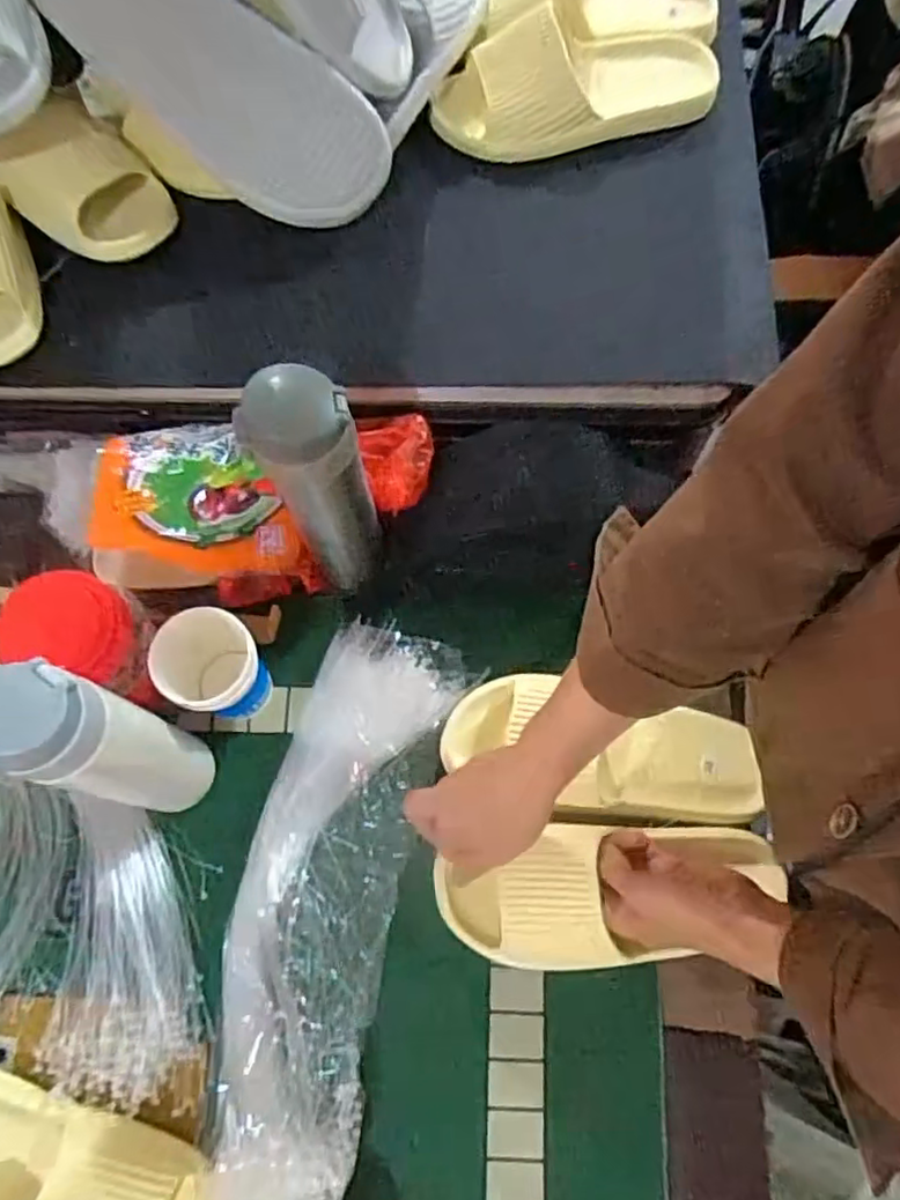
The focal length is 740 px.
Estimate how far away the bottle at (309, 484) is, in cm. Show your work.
Opposite edges: (249, 377), (372, 574)
True size ≈ 16.7 cm
Apparent size = √((372 − 249)² + (574 − 377)²) = 232 px
Depth = focal length × true size / apparent size = 740 × 16.7 / 232 = 53.3 cm
